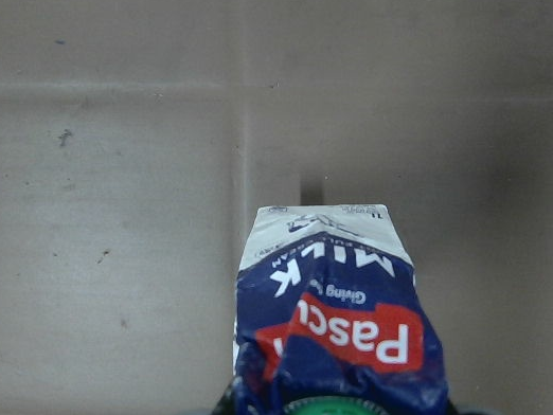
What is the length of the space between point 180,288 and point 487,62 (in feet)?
0.839

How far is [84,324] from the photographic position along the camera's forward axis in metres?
0.360

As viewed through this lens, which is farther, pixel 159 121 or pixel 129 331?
pixel 129 331

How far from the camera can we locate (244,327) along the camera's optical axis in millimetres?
146

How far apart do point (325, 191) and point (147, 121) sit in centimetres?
12.8

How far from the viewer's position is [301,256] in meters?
0.171

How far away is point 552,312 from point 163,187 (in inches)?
11.07

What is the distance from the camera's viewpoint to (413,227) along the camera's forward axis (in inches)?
12.94

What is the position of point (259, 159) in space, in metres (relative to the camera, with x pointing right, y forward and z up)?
(-0.012, 0.330, 0.032)

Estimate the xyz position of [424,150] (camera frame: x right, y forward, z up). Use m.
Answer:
(0.098, 0.320, 0.037)

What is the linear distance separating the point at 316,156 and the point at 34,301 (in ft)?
0.747

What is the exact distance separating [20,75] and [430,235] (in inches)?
11.66

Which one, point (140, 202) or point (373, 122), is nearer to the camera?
point (373, 122)

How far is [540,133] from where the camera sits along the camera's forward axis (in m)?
0.311

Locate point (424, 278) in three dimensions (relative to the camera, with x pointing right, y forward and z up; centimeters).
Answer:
(10.2, 33.4, -4.9)

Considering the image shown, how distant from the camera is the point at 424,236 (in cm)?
32.9

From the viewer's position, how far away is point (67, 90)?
0.332m

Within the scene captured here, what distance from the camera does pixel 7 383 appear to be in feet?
1.223

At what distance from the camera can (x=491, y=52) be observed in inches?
12.03

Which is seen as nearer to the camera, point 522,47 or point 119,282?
point 522,47

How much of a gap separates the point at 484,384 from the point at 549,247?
10.8cm
